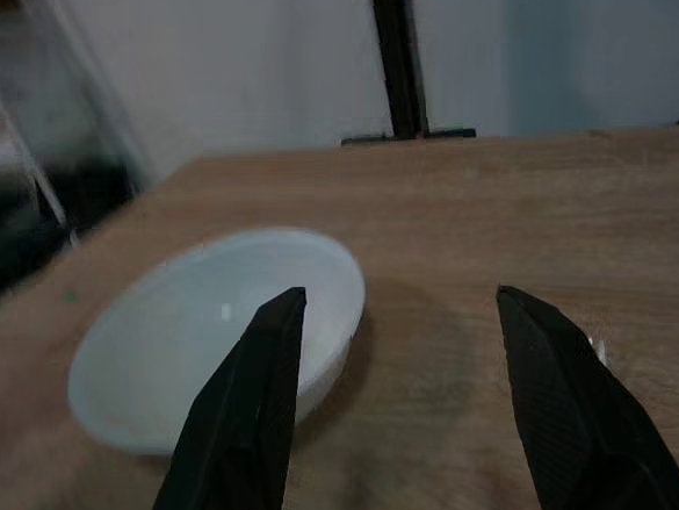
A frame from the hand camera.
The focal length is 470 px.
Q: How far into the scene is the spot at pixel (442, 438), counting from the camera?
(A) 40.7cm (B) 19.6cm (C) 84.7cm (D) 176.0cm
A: B
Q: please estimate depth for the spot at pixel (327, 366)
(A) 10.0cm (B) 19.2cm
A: B
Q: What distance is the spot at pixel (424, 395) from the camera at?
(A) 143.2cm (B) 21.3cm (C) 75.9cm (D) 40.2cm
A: B
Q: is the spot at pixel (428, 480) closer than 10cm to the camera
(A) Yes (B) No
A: B
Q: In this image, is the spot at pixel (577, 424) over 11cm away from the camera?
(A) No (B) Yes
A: A
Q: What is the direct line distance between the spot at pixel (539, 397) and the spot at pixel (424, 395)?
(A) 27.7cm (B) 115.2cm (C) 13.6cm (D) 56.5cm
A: C
